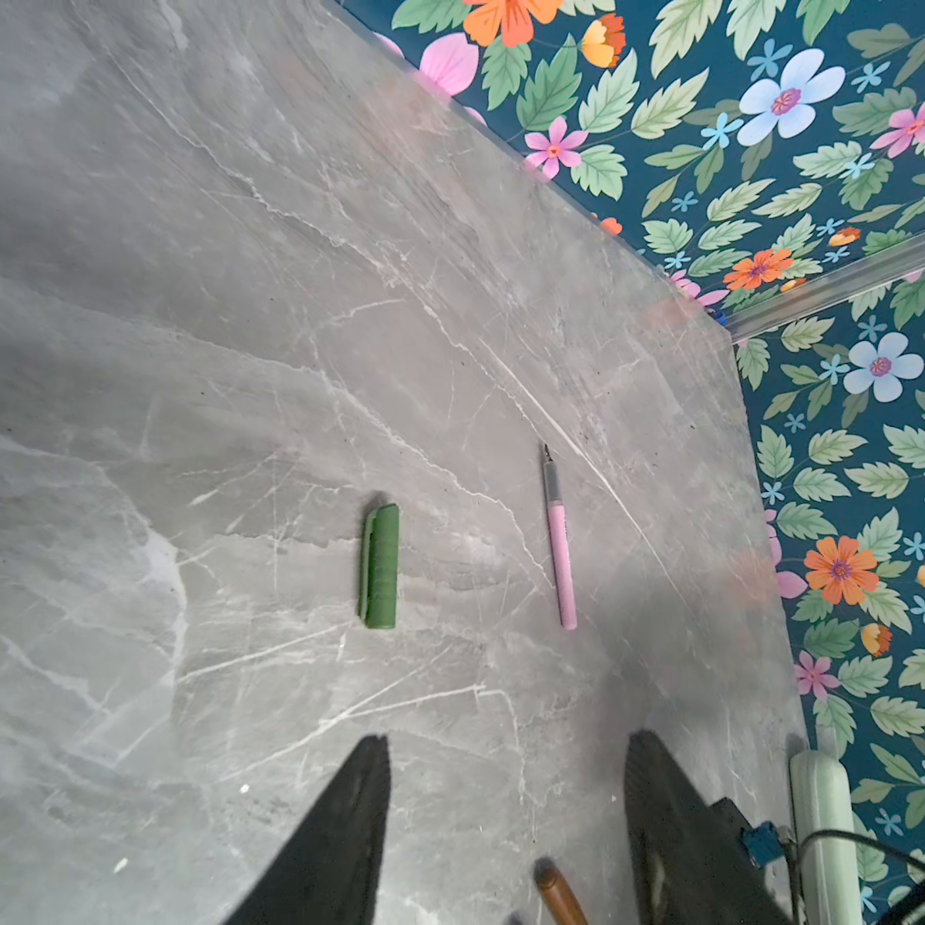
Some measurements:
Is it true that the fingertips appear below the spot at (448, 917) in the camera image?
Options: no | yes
no
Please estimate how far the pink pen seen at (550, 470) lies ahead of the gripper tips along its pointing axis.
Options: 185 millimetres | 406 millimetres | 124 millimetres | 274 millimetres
274 millimetres
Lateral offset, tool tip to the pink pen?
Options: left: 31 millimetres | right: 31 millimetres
right: 31 millimetres
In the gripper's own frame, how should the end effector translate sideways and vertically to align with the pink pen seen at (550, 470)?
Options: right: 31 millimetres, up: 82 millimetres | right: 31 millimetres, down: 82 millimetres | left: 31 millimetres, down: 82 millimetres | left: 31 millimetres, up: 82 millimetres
right: 31 millimetres, down: 82 millimetres
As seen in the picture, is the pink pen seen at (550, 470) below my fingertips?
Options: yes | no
no
